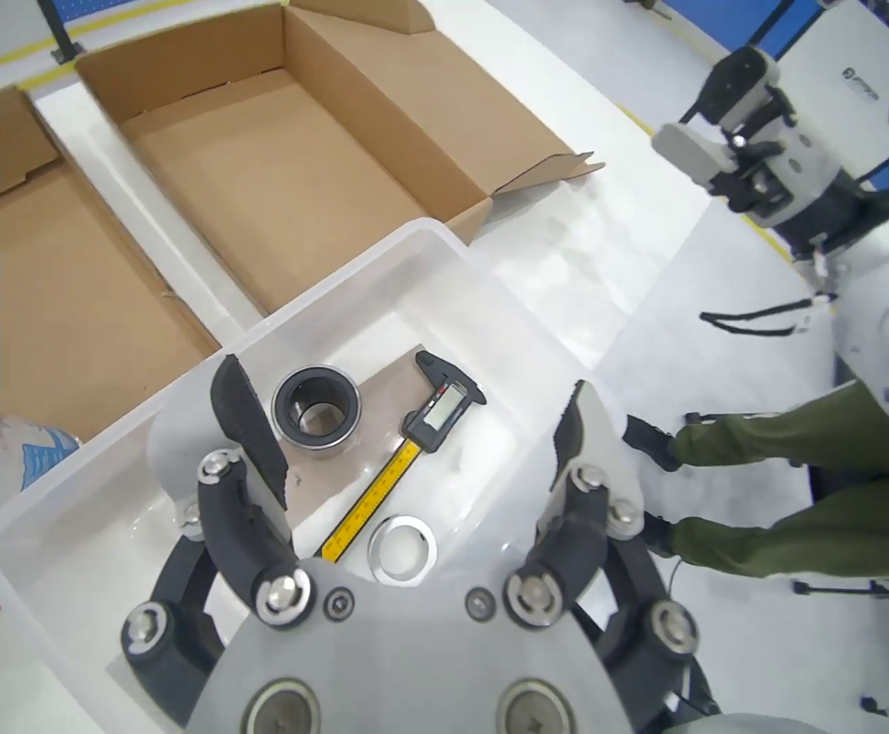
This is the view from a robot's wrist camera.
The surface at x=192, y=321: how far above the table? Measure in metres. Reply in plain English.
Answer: Its height is 0.000 m.
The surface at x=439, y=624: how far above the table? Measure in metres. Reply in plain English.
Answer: Its height is 0.208 m.
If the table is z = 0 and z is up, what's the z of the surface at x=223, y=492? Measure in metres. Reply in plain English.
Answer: It's 0.179 m up.
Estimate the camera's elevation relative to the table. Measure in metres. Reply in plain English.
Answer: The camera is at 0.273 m.
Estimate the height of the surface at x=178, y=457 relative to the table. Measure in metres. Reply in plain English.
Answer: It's 0.168 m up.
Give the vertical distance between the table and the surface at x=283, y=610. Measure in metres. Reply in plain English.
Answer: Its height is 0.202 m.
